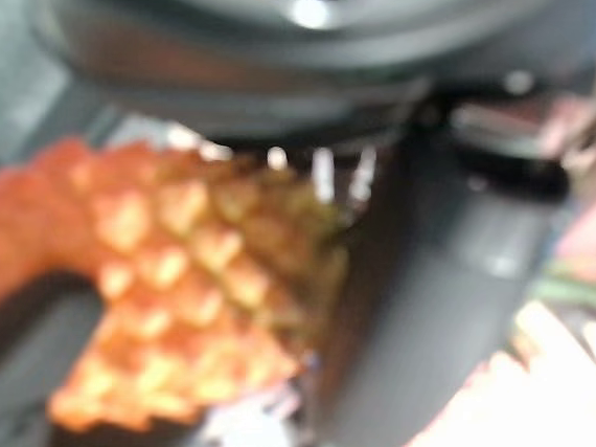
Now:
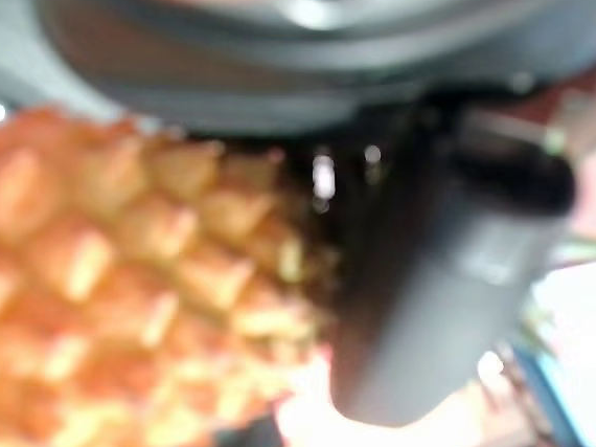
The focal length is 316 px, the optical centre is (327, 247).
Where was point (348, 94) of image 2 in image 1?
on the gripper
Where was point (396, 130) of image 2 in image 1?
on the gripper
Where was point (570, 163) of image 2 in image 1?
on the gripper
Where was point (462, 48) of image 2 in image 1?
on the gripper
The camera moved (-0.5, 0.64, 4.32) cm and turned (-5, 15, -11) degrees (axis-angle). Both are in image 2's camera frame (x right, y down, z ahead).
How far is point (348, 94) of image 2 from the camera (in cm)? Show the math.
Same point in image 1: it moves with the camera, so can't triangulate
Depth ≈ 6.8 cm
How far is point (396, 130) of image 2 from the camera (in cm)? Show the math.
Same point in image 1: it moves with the camera, so can't triangulate
Depth ≈ 6.5 cm
